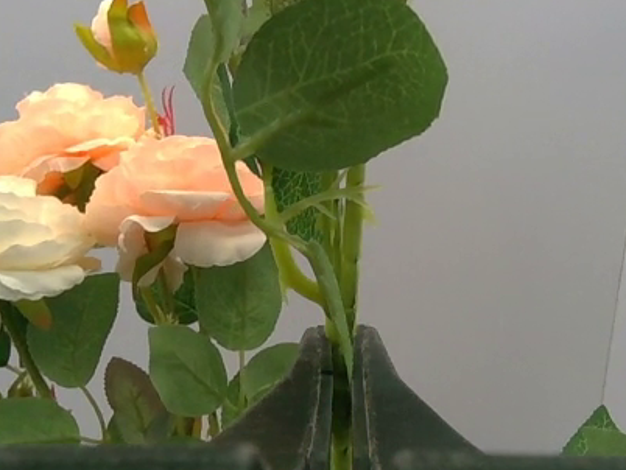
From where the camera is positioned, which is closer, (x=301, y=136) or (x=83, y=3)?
(x=301, y=136)

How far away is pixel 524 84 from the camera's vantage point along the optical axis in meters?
0.562

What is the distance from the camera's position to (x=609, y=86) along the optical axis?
1.854 ft

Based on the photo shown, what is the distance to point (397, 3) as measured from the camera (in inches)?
3.98

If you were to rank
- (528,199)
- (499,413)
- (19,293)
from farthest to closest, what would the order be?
1. (499,413)
2. (528,199)
3. (19,293)

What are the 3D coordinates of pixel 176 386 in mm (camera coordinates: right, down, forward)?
(-50, 56, 225)

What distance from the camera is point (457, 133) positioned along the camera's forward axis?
0.569 meters

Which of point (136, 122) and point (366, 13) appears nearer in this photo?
point (366, 13)

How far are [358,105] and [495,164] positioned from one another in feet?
1.643

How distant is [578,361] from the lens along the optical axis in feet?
2.050

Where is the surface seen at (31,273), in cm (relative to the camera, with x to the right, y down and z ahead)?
(-9.4, 1.3, 21.0)

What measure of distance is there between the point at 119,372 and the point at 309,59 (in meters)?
0.169

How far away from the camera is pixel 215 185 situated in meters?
0.224

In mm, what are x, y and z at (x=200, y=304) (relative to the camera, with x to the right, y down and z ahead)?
(-44, 27, 241)

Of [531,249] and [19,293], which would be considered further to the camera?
[531,249]

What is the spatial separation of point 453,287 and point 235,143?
0.518 m

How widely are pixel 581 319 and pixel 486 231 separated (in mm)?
145

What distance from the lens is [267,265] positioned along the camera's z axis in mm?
242

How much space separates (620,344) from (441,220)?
0.230 metres

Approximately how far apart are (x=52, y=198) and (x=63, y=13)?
369 millimetres

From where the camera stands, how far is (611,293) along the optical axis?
0.611 m

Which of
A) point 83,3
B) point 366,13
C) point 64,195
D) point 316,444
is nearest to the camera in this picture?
point 316,444

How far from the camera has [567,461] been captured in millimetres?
32
